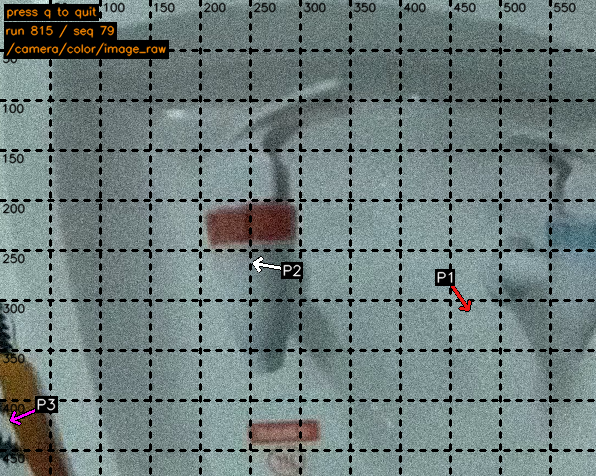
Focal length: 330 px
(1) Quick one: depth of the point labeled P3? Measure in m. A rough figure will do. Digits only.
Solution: 0.34
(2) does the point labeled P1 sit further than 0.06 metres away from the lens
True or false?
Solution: true
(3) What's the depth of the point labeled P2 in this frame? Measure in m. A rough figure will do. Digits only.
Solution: 0.09
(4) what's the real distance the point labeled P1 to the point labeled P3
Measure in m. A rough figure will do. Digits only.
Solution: 0.57
